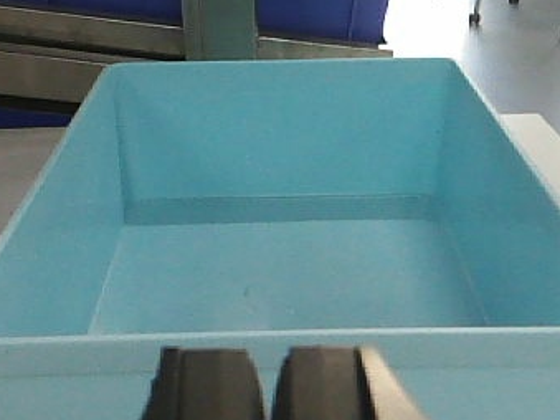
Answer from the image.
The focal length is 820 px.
(1) The surface at column 283, row 70 vs the surface at column 488, row 149: is the first one farther from the camera? Reply YES or NO.
Solution: YES
(2) Tell me the distance from the viewpoint to the surface at column 182, row 129. In mm, please.
Solution: Around 571 mm.
(3) What's the camera's distance to the surface at column 377, row 103 (mm)?
Solution: Roughly 564 mm from the viewpoint.
(4) What's the straight distance from the surface at column 377, row 103 over to the surface at column 488, row 149 (mm)?
Solution: Just about 119 mm.
